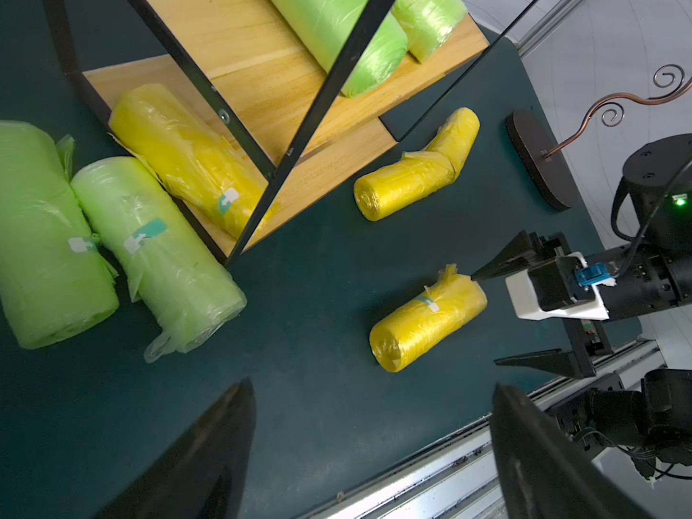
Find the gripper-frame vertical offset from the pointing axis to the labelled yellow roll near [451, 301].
Down 142mm.

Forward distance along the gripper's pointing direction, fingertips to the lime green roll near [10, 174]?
Approximately 127mm.

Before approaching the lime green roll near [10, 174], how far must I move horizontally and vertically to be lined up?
Left 224mm, then up 23mm.

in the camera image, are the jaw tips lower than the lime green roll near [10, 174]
Yes.

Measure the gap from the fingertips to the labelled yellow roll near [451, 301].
Approximately 269mm.

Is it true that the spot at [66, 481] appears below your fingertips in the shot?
Yes.

